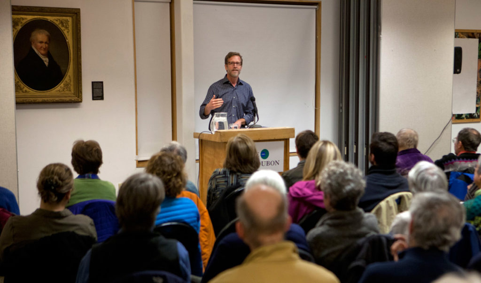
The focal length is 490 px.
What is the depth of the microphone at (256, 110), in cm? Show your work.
Opposite edges: (254, 97), (254, 127)
Physical span across the line of sight ≈ 35.7 cm
Span in pixels = 127 - 97 = 30 px
Distance from the camera = focal length * physical span / span in pixels = 490 * 35.7 / 30 = 583.1 cm
